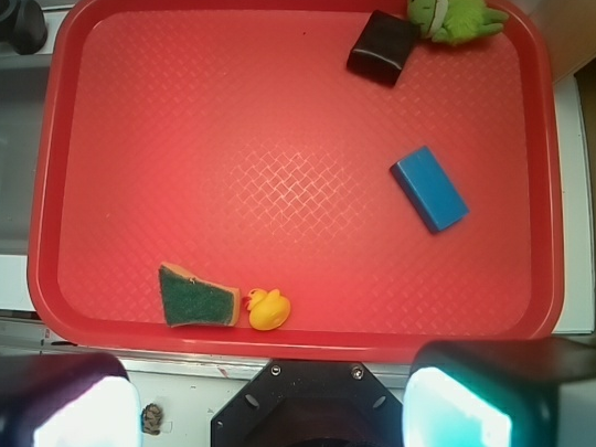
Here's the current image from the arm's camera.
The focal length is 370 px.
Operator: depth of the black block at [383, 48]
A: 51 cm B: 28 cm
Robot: B
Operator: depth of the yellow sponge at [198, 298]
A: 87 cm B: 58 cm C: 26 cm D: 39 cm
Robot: C
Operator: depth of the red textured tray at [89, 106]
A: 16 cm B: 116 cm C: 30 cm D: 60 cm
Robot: C
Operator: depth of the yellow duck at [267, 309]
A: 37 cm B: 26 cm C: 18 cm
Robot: B
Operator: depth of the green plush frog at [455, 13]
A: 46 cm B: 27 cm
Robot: B
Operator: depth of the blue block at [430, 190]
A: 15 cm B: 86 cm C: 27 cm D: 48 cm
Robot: C
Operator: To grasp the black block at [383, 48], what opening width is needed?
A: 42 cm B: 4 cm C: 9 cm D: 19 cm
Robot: B
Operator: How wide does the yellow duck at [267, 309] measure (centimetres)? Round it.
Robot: 3 cm
